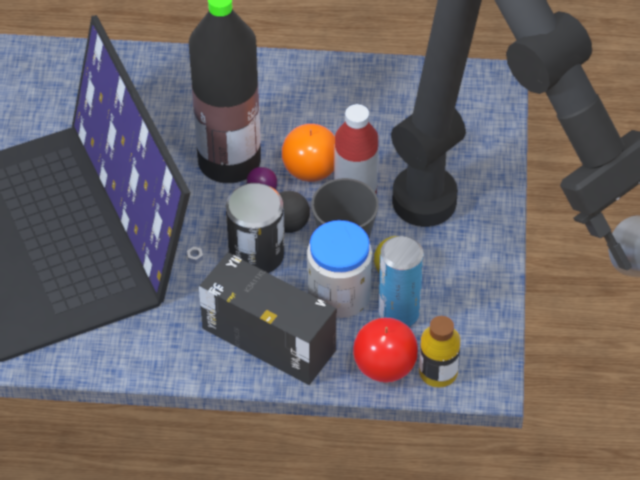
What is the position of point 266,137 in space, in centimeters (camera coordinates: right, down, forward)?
(-7.5, -14.3, 282.8)

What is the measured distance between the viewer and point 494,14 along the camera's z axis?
13.752ft

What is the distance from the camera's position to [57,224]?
2716mm

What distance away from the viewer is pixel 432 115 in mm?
2565

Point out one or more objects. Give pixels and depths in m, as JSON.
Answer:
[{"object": "jar", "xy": [340, 267], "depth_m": 2.549}, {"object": "can", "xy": [401, 280], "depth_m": 2.538}]

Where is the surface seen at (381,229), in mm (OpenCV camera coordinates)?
(83, -14, 2726)

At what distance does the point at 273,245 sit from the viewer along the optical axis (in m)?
2.64

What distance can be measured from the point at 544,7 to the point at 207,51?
49.9cm

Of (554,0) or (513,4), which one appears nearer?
(513,4)

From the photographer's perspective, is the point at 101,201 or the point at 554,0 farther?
the point at 554,0

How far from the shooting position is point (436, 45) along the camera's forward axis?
245.7cm

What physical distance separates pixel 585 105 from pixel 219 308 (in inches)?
21.75

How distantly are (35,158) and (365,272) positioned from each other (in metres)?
0.52

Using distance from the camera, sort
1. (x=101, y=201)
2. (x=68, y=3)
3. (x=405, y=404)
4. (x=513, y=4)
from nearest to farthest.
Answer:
(x=513, y=4) → (x=405, y=404) → (x=101, y=201) → (x=68, y=3)

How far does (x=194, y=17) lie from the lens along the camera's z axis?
4.19 m

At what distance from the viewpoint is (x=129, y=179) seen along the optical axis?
2656 millimetres

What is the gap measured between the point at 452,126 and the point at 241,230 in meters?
0.30

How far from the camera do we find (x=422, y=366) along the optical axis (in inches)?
100.48
